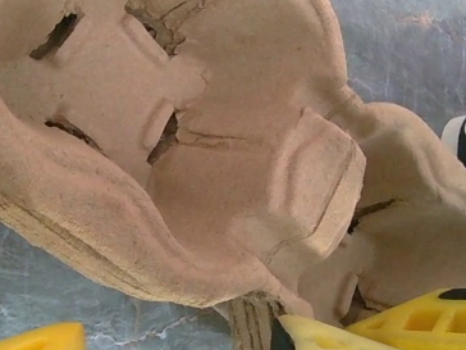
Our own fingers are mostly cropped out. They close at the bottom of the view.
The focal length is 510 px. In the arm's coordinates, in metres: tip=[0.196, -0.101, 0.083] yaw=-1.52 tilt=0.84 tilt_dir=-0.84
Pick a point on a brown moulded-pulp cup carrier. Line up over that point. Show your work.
Brown moulded-pulp cup carrier: pixel (150, 105)
Going straight down, the gripper lands at: (14, 281)
Error right in the image ~ 0.035 m
Error up in the image ~ 0.053 m
Image right, in the arm's axes = (cos(yaw), sin(yaw)) = (cos(-1.52), sin(-1.52)) = (0.051, -0.999)
Image up, in the arm's axes = (-sin(yaw), cos(yaw)) = (0.999, 0.051)
Move = error right * image right + error up * image up = 0.035 * (0.051, -0.999) + 0.053 * (0.999, 0.051) = (0.055, -0.032) m
Goal = tip + move = (0.196, -0.101) + (0.055, -0.032) = (0.251, -0.133) m
Distance to move = sqrt(0.055**2 + (-0.032)**2) = 0.064 m
Lined up before moving (within 0.02 m)? 0.064 >= 0.02, so no
